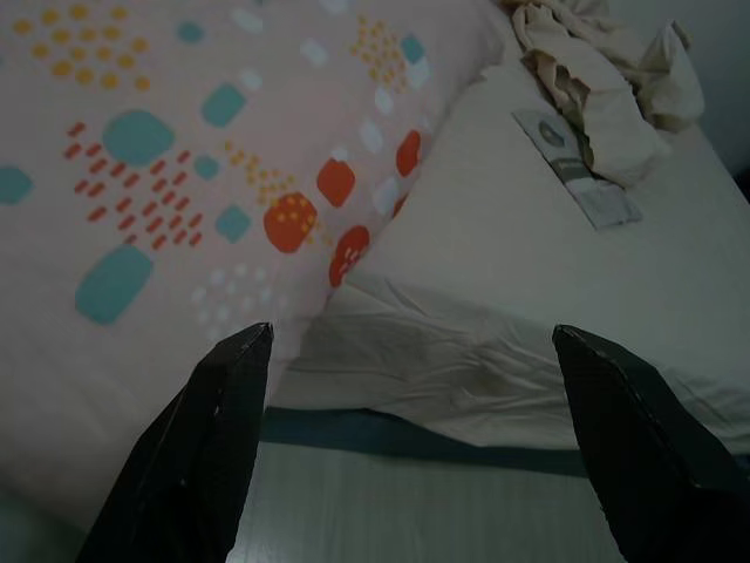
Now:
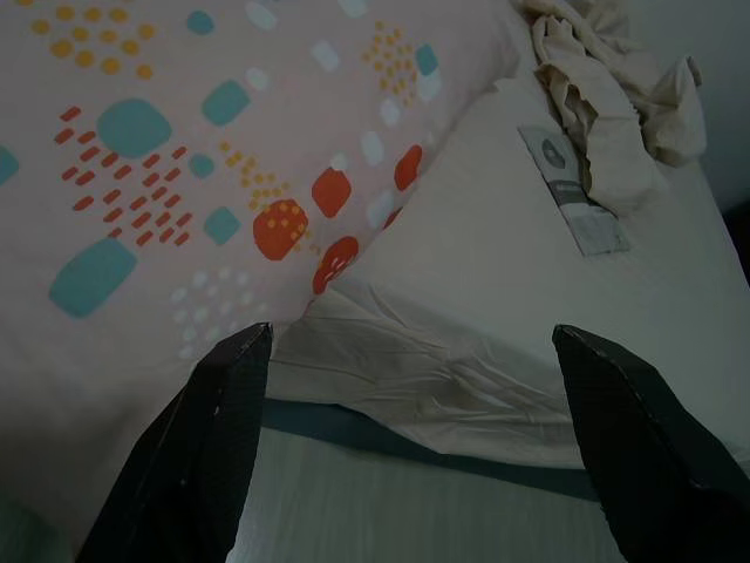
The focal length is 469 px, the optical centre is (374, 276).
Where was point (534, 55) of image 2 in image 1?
[518, 43]
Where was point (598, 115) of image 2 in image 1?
[590, 90]
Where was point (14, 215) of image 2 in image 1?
[33, 231]
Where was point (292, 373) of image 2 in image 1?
[319, 380]
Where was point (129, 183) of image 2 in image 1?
[139, 190]
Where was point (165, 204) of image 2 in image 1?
[176, 207]
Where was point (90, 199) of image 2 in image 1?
[103, 209]
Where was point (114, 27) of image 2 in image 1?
[108, 44]
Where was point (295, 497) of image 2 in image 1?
[338, 512]
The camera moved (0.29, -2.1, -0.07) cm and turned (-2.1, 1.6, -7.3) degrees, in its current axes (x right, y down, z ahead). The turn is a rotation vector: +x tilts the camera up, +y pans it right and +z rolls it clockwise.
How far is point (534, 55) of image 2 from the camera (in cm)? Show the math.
In image 1: (518, 43)
Lens distortion: small
Corrected for the turn = (518, 43) rotated by (2.1, -1.6, 7.3) degrees = (536, 43)
Disparity in y = 43 − 55 = -12 px
Pixels from centre = 43 − 276 = -233 px
Depth = (focal length × move down − pixels from centre × move ahead) / disparity = (469 × (-2.1) − (-233) × (-0.07)) / (-12) = (-984.9 − 16.31) / (-12) = -1001.21 / (-12) = 83.4 cm
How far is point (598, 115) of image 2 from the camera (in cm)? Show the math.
In image 1: (590, 90)
Lens distortion: small
Corrected for the turn = (590, 90) rotated by (2.1, -1.6, 7.3) degrees = (600, 101)
Disparity in y = 101 − 115 = -14 px
Pixels from centre = 101 − 276 = -175 px
Depth = (focal length × move down − pixels from centre × move ahead) / disparity = (469 × (-2.1) − (-175) × (-0.07)) / (-14) = (-984.9 − 12.25) / (-14) = -997.15 / (-14) = 71.2 cm
